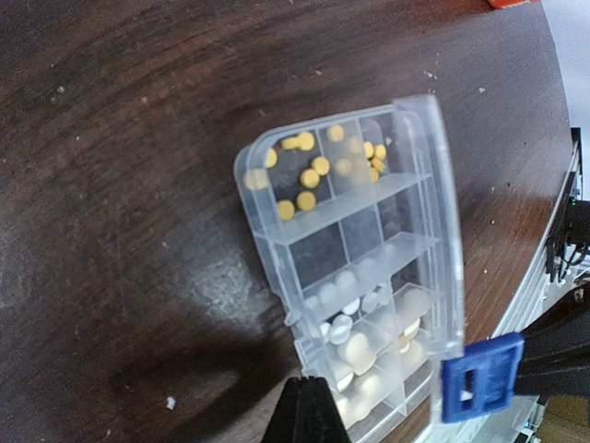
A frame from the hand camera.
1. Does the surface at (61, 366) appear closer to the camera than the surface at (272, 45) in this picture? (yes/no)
yes
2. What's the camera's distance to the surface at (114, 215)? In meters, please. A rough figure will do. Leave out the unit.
0.07
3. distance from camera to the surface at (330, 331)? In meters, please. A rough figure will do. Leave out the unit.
0.10
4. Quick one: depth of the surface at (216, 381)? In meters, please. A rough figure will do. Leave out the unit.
0.09
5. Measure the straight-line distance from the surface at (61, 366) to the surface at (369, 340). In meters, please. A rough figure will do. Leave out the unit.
0.10
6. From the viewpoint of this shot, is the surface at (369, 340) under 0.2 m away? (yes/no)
yes
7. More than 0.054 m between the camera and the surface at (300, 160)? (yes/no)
yes
